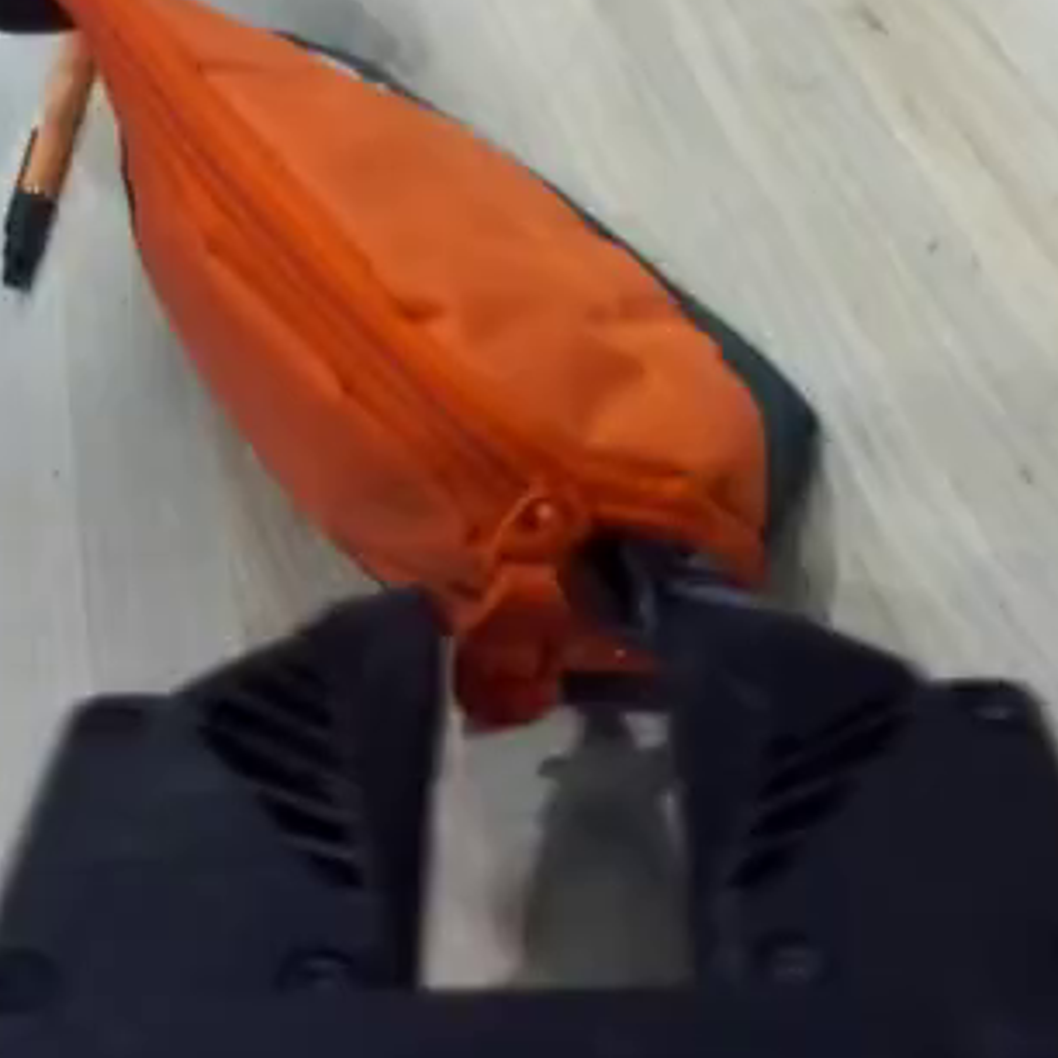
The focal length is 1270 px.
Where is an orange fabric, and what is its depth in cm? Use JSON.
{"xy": [478, 395], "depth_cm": 18.9}
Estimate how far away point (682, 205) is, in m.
0.289
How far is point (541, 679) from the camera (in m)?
0.215
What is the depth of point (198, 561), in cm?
31.6
